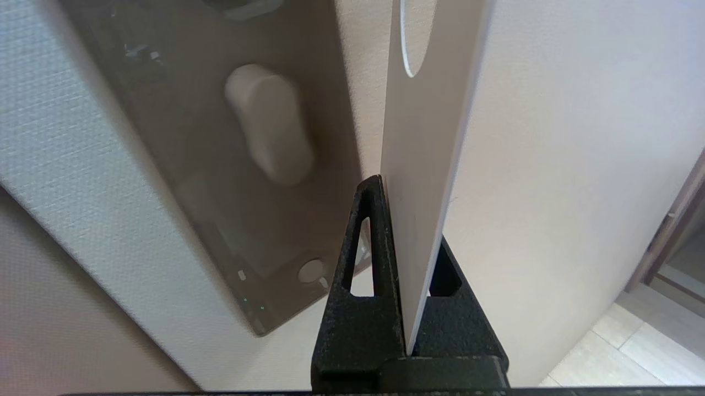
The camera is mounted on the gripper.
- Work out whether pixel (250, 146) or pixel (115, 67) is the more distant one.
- Pixel (250, 146) is further.
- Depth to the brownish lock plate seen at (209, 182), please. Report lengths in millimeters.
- Close to 142 millimeters.
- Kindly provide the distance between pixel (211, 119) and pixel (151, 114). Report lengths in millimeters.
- Straight line: 19 millimeters.
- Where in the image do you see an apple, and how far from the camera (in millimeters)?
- I don't see an apple.
